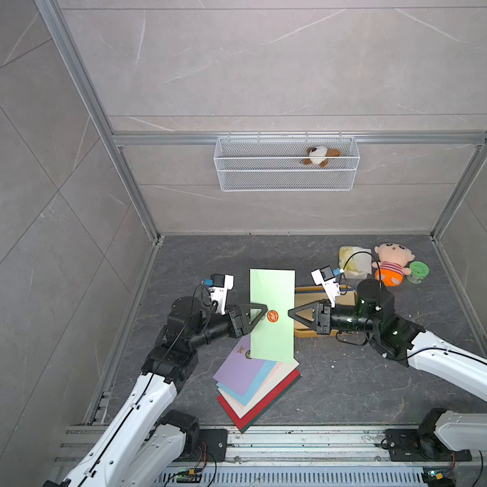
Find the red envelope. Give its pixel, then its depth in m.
(243, 423), 0.779 m
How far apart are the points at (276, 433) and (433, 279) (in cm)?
75.5
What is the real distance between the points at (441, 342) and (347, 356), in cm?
40.3
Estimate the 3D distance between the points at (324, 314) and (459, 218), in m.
0.868
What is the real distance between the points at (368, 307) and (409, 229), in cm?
82.4
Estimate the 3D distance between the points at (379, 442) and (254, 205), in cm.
87.4
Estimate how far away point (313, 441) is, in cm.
76.2
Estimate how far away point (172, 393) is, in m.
0.525
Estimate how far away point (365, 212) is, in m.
1.194
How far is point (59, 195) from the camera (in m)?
0.743
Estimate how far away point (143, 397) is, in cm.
49.1
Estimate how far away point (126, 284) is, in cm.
105.6
